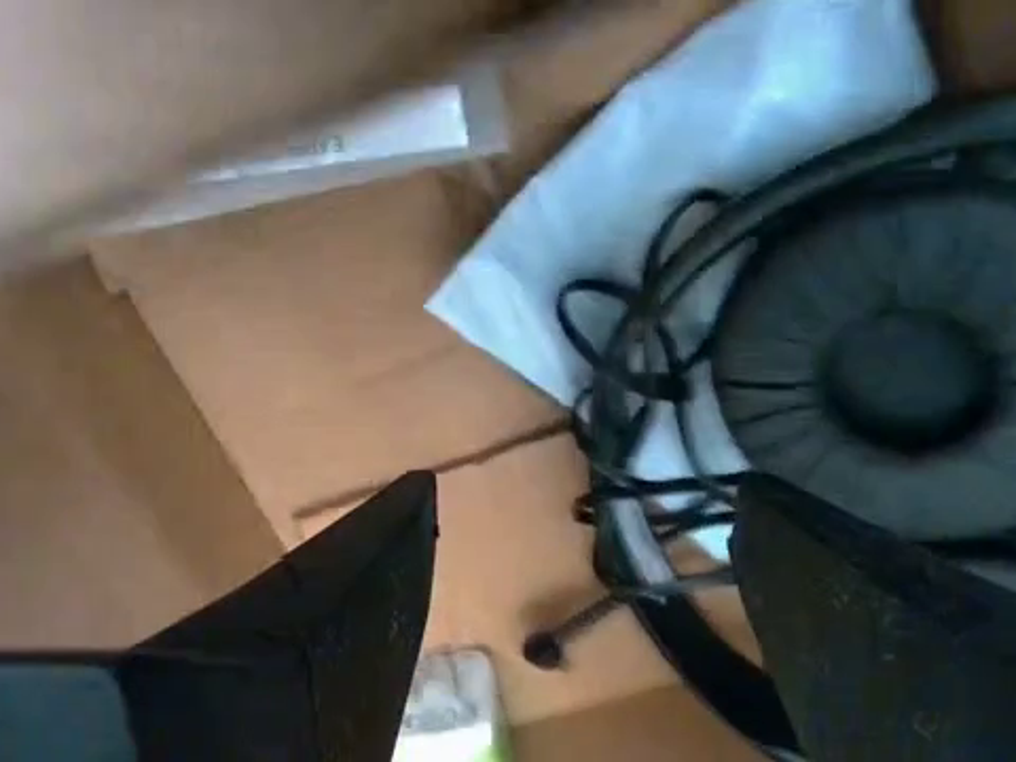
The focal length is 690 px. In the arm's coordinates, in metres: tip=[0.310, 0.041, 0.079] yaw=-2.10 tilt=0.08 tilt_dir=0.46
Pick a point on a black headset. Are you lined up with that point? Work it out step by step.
Black headset: pixel (928, 382)
Where the gripper would land: (580, 352)
Error right in the picture ≈ 0.096 m
Error up in the picture ≈ -0.006 m
Picture right, in the arm's axes = (cos(yaw), sin(yaw)) = (cos(-2.10), sin(-2.10)) = (-0.505, -0.863)
Picture up, in the arm's axes = (-sin(yaw), cos(yaw)) = (0.863, -0.505)
Move = error right × picture right + error up × picture up = 0.096 × (-0.505, -0.863) + (-0.006) × (0.863, -0.505) = (-0.054, -0.080) m
Goal = tip + move = (0.310, 0.041) + (-0.054, -0.080) = (0.256, -0.039) m
Distance to move = √((-0.054)² + (-0.080)²) = 0.097 m
Lined up (within 0.02 m)? 0.097 ≥ 0.02, so no
